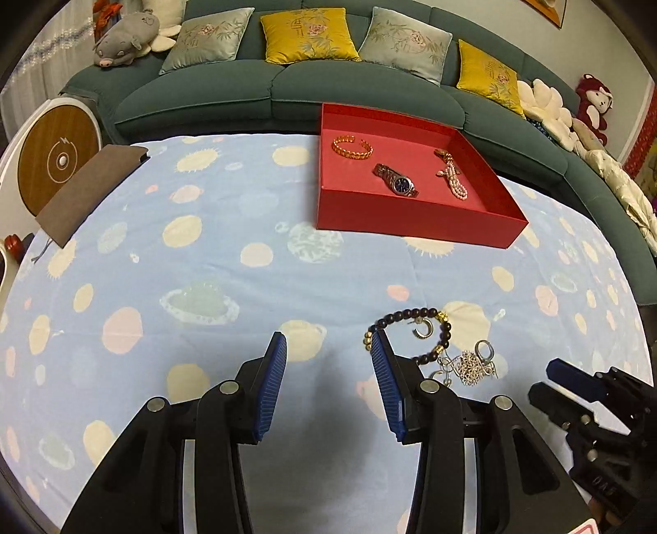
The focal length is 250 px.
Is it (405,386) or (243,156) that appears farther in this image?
(243,156)

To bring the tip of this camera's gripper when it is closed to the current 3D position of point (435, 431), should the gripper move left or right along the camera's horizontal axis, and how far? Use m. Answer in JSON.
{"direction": "right", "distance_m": 0.030}

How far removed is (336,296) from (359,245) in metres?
0.059

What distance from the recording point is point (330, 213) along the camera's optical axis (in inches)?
8.76

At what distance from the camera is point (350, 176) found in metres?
0.298

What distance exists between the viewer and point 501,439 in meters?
0.049

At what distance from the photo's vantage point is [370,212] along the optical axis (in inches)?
8.71

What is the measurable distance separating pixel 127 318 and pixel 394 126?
44.4cm

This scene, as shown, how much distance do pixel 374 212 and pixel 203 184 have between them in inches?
8.08

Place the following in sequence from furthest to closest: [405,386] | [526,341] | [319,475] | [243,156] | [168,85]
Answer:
[168,85]
[243,156]
[526,341]
[319,475]
[405,386]

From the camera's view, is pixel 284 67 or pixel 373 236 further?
pixel 284 67

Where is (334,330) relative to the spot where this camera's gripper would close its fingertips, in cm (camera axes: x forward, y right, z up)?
(5.7, 0.3, -0.5)

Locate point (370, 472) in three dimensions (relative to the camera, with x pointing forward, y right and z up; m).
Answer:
(0.130, 0.027, -0.130)

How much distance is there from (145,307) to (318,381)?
0.512 feet

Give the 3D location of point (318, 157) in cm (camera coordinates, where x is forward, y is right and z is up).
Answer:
(31.7, -1.6, 15.9)

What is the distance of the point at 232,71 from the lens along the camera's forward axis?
26.24 inches

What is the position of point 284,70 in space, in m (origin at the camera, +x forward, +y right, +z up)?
(0.709, -0.170, 0.770)

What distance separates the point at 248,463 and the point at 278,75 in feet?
3.273

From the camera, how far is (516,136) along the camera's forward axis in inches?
28.63

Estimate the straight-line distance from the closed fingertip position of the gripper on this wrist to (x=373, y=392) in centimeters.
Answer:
6.5

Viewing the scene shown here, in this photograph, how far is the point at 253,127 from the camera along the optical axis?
802 millimetres

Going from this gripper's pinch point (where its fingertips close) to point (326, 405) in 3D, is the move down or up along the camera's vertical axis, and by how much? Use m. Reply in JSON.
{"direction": "down", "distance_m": 0.052}

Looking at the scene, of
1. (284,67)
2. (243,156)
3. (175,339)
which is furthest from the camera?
(284,67)

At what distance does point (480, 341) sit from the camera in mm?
192

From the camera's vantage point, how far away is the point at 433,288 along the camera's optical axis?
218 millimetres

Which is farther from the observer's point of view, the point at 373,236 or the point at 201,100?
the point at 201,100

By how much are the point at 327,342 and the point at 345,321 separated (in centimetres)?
2.2
